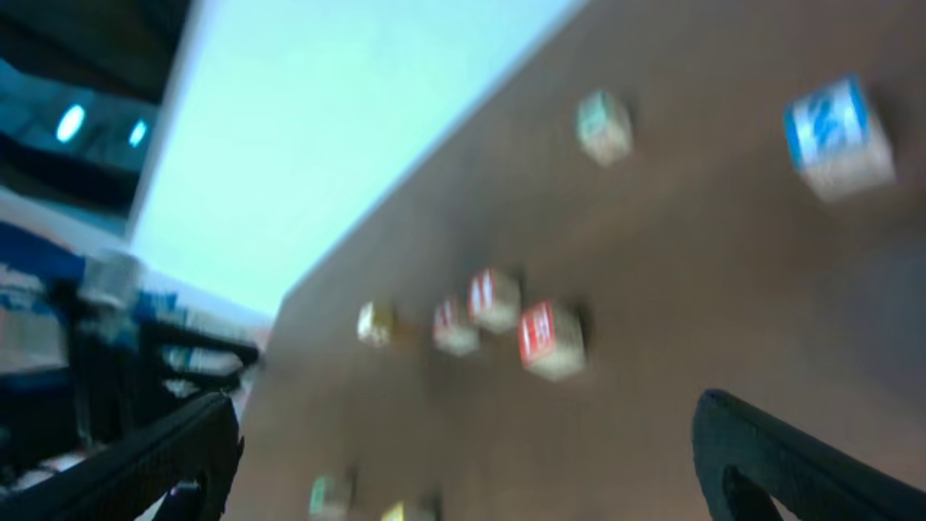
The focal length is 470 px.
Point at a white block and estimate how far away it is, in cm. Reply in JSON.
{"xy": [455, 332], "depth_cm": 39.3}
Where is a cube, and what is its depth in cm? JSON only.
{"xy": [837, 139], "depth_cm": 20.6}
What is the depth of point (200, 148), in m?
0.81
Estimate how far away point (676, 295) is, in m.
0.27
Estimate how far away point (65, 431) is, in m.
0.26
